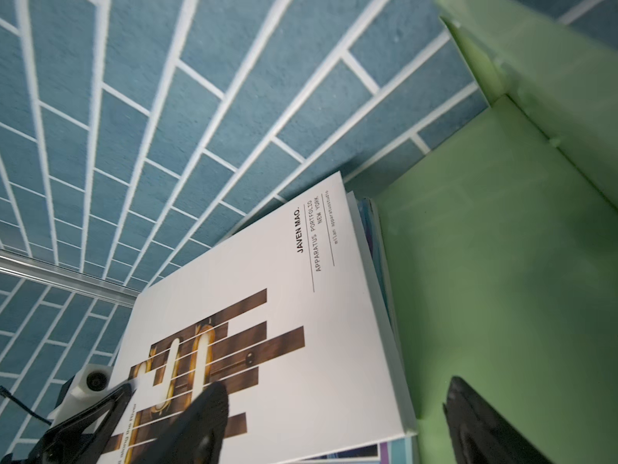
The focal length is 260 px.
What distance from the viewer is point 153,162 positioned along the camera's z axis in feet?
0.959

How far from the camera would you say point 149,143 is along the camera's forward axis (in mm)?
271

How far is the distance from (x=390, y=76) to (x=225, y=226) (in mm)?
276

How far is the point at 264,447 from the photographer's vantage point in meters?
0.156

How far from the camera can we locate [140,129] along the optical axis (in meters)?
0.258

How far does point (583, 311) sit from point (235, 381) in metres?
0.204

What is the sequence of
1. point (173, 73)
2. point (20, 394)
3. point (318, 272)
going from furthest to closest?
point (20, 394) → point (173, 73) → point (318, 272)

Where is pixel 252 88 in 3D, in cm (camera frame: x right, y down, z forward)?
(-4.2, -10.3, 20.8)

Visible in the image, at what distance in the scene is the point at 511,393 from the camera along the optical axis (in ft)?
0.348

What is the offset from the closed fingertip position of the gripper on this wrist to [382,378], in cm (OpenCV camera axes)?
(2.9, 1.6, 3.5)

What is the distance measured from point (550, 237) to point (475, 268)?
3.7cm

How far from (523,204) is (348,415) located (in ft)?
0.471

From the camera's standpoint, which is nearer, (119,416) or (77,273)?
(119,416)

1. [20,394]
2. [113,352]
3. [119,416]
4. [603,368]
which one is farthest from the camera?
[113,352]

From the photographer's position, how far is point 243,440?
6.54 inches

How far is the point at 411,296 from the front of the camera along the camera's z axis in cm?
16.9

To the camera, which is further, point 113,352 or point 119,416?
point 113,352

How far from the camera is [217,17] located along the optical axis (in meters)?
0.174

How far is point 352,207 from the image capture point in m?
0.196

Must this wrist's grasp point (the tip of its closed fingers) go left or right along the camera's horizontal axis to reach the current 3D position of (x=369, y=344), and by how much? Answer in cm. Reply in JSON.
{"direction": "right", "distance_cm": 2.5}

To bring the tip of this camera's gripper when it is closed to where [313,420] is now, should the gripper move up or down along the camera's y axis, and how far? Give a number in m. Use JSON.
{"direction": "down", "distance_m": 0.045}

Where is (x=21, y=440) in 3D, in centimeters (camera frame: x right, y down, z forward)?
(-52.1, 35.3, 50.7)

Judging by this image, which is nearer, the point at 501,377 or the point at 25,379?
the point at 501,377

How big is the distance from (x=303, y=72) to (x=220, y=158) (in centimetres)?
12.3

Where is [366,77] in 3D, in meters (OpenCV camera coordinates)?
(0.042, -0.103, 0.188)

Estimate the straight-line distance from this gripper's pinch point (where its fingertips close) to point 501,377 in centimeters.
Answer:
8.3

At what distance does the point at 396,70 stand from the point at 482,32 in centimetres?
9.5
